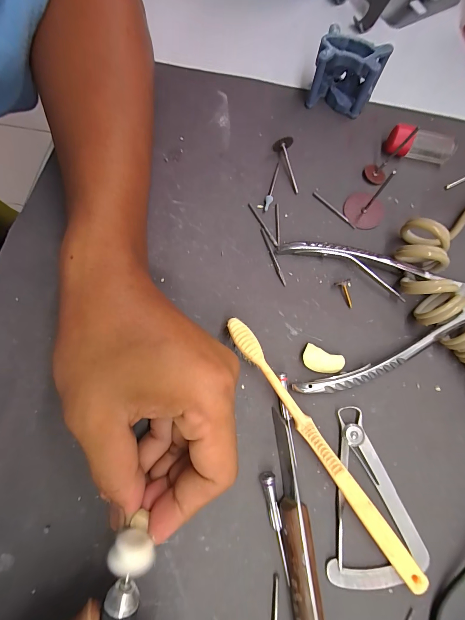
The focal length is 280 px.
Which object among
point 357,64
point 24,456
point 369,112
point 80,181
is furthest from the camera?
point 369,112

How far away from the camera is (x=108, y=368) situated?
0.413 ft

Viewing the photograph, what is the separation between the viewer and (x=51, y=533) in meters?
0.17

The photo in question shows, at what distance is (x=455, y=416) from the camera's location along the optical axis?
0.19 meters

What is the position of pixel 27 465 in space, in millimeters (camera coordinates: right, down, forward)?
(-132, 100, 182)

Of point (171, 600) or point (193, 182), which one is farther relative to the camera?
point (193, 182)

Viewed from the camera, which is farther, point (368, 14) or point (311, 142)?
point (368, 14)

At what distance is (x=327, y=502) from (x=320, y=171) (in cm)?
24.9

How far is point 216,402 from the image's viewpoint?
0.414 ft

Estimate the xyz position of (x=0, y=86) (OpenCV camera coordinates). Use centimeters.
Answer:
(-16.0, -15.5, 19.5)

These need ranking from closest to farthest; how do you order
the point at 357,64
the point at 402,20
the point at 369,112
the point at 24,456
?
the point at 24,456, the point at 357,64, the point at 369,112, the point at 402,20

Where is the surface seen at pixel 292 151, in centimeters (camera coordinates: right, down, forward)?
(5.0, -13.3, 23.6)

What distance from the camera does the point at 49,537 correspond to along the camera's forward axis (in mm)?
171

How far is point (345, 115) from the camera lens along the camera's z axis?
25.0 cm

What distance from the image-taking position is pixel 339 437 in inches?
7.23

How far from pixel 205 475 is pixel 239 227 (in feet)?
0.56

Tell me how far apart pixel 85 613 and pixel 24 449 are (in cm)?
9.9

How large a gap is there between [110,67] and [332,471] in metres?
0.28

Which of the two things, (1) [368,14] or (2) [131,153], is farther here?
(1) [368,14]

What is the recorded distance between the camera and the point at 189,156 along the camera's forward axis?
0.790 feet

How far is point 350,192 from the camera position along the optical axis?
0.766 ft

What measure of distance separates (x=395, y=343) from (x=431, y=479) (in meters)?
0.09

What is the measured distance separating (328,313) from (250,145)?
0.16m
